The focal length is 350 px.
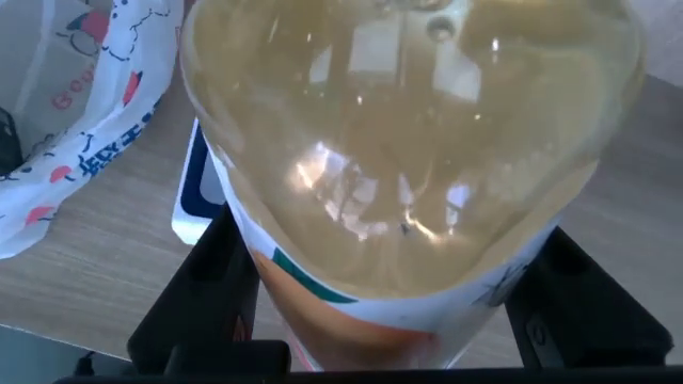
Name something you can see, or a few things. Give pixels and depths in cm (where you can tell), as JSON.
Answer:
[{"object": "bag", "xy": [74, 139], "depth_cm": 23.9}, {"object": "scanner", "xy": [197, 182], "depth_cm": 26.1}, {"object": "bottle", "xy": [415, 160]}]

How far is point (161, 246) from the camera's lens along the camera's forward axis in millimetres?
297

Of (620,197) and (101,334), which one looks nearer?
(101,334)

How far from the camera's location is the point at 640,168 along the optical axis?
43.4 cm

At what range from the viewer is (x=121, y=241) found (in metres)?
0.292

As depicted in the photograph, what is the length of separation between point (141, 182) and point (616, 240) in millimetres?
508

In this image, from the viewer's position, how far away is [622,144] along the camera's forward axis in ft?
1.434

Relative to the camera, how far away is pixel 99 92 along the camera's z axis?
26.9cm

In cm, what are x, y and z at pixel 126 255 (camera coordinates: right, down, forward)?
(-18.0, 5.4, 29.0)

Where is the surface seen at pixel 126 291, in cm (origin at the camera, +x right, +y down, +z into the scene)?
(-17.6, 8.2, 28.2)

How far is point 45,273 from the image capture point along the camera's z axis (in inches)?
10.83

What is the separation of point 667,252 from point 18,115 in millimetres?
691

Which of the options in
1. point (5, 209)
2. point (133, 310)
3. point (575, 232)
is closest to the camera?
point (5, 209)

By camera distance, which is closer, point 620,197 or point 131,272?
point 131,272

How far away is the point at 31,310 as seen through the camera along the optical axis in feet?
0.875

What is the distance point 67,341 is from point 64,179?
0.420 feet

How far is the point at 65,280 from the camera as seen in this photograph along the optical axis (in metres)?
0.277

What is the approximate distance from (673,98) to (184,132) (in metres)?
0.601
